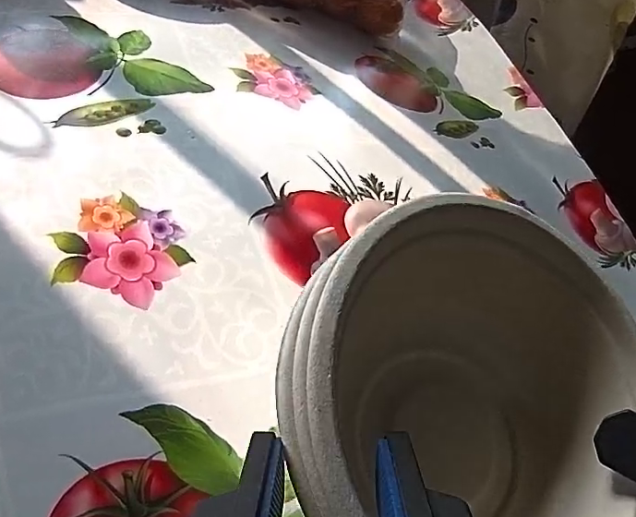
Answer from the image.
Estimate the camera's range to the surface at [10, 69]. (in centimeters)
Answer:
26.0 centimeters.
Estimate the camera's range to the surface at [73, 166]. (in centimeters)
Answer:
23.8 centimeters.
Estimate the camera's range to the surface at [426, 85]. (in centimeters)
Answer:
42.8 centimeters.
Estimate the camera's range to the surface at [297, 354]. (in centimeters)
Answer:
12.4 centimeters.
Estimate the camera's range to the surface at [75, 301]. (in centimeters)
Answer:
20.0 centimeters.
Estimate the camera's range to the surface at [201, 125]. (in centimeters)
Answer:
29.0 centimeters.
